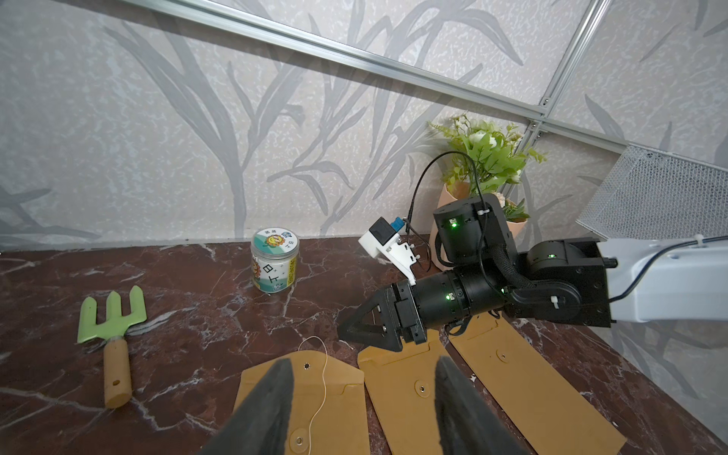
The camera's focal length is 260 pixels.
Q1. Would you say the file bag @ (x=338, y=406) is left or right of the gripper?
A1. left

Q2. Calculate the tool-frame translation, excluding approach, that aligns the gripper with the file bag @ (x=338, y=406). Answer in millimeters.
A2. 33 mm left, 273 mm down

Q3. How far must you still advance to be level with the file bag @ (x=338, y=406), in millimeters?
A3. 143 mm

